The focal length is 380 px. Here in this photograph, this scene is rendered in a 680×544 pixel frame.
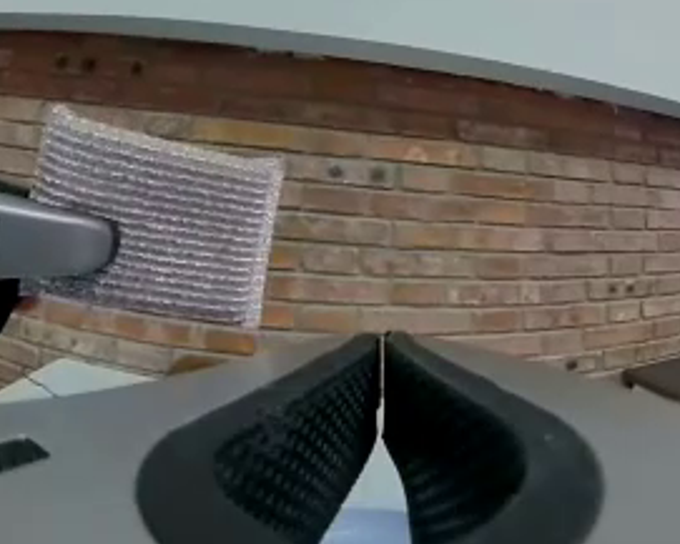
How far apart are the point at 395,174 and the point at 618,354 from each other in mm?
745

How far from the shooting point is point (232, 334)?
30.96 inches

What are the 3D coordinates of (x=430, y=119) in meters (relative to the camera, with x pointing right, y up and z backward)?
(0.190, 0.316, -0.739)

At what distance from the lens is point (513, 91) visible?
2.420 ft

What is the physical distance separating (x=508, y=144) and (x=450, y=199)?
190mm

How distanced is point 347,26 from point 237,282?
0.566 m

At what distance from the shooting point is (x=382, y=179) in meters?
0.754

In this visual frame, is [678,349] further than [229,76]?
Yes

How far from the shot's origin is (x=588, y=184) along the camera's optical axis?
78.7 cm

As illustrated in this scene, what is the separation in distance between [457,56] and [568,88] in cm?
30.2

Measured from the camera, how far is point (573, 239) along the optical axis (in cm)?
80.5

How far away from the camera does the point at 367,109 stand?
28.68 inches

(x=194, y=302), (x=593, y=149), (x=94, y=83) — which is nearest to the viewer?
(x=194, y=302)

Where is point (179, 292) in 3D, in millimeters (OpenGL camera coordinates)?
(-81, -13, -193)

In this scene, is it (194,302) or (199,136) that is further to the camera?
(199,136)

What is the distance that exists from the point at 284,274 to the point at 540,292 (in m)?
0.563

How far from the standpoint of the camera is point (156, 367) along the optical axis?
78.8 centimetres

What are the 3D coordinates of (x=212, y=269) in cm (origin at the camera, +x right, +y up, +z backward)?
(-6.5, 0.0, -19.7)

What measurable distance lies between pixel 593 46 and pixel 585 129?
221mm

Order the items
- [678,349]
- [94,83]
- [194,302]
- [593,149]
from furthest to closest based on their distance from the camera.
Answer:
[678,349], [593,149], [94,83], [194,302]

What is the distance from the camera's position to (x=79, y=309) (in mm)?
761

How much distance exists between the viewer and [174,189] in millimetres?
180
